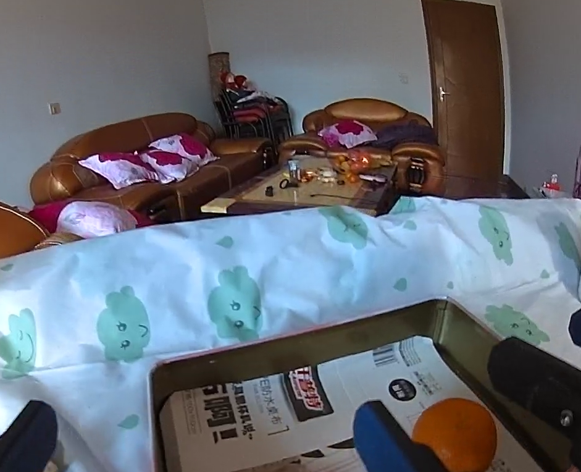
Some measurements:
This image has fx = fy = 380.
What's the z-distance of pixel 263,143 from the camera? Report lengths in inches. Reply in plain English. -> The estimated depth of pixel 263,143 from the camera is 146 inches.
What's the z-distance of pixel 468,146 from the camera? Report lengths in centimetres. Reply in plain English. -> The distance between the lens and pixel 468,146 is 409 centimetres.
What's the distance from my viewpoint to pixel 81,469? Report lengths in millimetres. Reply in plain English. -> From where the picture was taken, pixel 81,469 is about 150 millimetres away.
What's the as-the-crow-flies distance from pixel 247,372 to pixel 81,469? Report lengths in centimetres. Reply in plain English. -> The 3D distance between pixel 247,372 and pixel 81,469 comes to 11 centimetres.
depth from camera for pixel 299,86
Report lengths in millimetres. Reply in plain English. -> Along the camera's viewing axis, pixel 299,86 is 4315 millimetres out.
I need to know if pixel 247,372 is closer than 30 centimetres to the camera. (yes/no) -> yes
